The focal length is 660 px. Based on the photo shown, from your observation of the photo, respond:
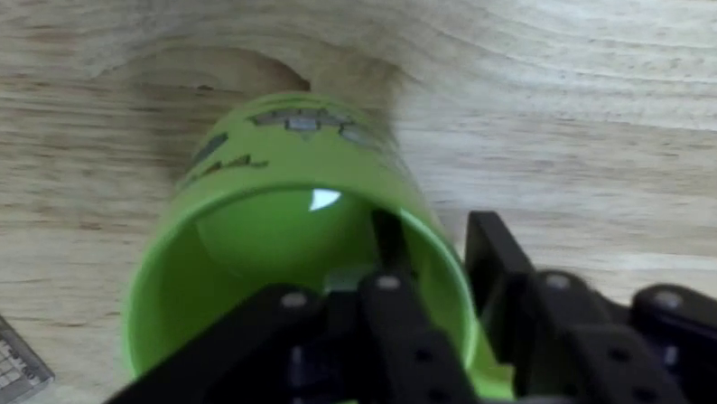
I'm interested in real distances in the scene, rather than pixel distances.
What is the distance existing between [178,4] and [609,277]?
0.642 ft

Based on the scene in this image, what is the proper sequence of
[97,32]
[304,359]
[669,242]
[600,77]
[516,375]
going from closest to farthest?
[304,359], [516,375], [97,32], [600,77], [669,242]

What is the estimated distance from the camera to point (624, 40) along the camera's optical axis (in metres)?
0.238

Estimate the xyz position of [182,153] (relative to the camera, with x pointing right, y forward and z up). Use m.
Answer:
(-0.064, 0.236, 0.018)

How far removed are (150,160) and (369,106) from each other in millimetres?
82

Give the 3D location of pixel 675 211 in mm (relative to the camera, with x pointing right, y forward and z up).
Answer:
(122, 265, -4)

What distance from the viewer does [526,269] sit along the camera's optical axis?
0.452ft

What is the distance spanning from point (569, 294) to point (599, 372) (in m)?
0.031

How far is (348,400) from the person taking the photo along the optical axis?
12.6 centimetres

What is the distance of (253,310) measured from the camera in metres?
0.116

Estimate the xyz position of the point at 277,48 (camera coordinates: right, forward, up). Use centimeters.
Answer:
(-2.8, 22.6, 5.3)

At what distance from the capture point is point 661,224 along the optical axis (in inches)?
10.51

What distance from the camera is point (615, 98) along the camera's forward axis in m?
0.246

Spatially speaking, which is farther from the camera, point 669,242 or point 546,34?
point 669,242

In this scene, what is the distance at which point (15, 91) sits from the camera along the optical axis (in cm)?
22.1

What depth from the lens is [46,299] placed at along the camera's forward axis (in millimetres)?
252

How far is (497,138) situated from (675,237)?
0.085m

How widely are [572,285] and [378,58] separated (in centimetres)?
12.5

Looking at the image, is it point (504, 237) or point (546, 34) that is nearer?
point (504, 237)

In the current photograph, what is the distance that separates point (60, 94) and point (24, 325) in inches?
3.76

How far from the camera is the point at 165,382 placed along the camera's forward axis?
0.316 ft

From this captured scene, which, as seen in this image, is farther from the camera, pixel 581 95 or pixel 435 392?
pixel 581 95

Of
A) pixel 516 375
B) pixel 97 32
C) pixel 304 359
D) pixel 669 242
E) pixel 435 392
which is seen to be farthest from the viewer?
pixel 669 242
